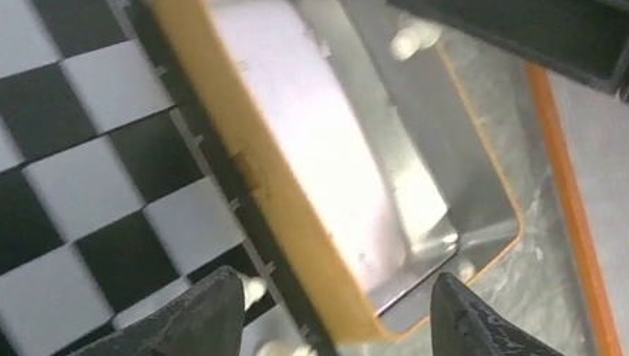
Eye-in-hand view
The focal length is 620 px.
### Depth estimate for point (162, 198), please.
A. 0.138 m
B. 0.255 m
B

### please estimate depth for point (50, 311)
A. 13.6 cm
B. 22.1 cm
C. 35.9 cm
B

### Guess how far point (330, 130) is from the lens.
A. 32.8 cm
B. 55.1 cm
A

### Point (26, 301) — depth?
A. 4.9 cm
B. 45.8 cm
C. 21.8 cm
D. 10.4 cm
C

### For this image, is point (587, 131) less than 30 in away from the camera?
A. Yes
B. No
A

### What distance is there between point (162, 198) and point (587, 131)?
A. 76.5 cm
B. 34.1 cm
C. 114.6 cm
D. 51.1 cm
B

